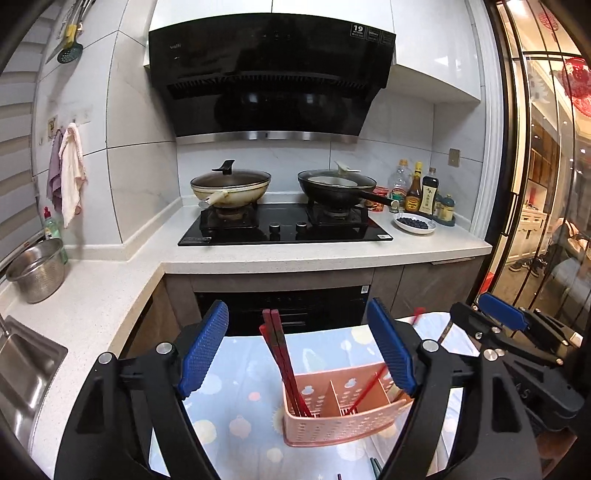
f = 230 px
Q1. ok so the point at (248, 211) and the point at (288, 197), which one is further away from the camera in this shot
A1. The point at (288, 197), I'd say.

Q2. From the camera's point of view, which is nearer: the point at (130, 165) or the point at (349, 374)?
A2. The point at (349, 374), I think.

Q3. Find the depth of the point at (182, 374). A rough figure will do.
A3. I'd estimate 7cm.

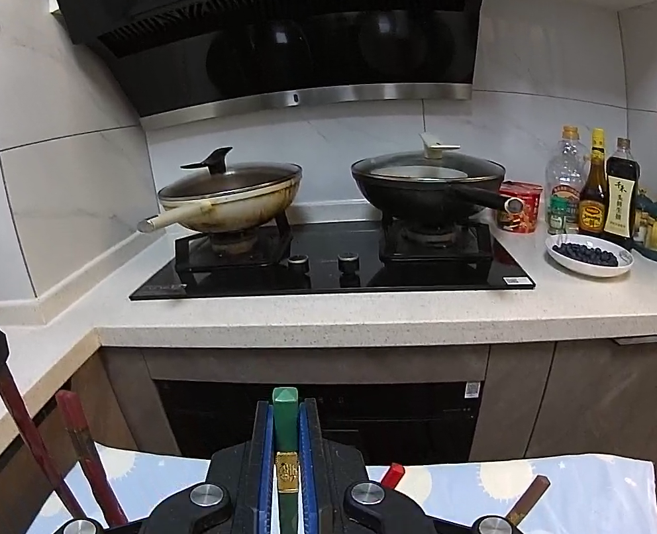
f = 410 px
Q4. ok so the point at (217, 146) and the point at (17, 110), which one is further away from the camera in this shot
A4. The point at (217, 146), I'd say.

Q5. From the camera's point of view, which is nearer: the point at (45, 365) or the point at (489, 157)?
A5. The point at (45, 365), I think.

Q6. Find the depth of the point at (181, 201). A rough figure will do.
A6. I'd estimate 75cm.

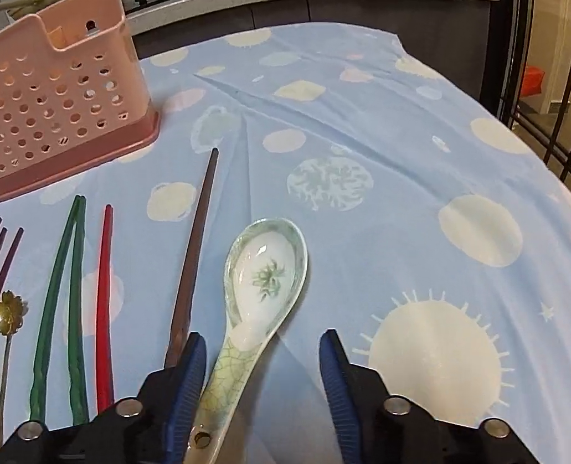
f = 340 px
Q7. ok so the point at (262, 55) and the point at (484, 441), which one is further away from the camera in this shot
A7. The point at (262, 55), I'd say.

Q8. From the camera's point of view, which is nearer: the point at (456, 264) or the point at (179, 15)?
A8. The point at (456, 264), I think.

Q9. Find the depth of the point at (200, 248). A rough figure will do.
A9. I'd estimate 18cm.

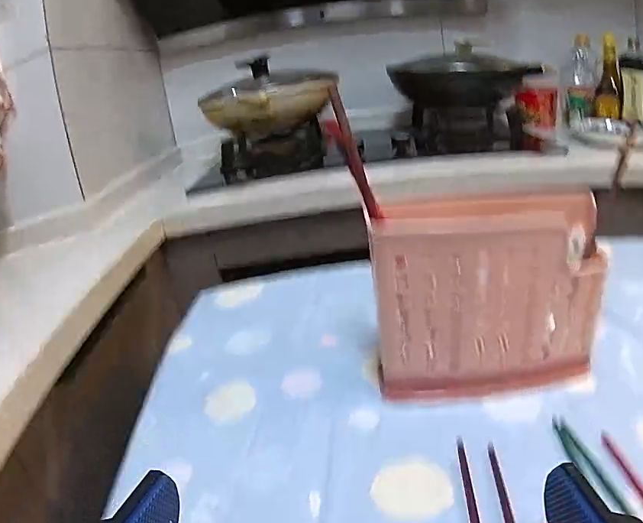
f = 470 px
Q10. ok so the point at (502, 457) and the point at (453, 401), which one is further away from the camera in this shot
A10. The point at (453, 401), I'd say.

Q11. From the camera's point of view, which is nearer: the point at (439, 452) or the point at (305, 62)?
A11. The point at (439, 452), I think.

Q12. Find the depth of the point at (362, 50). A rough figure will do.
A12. I'd estimate 122cm.

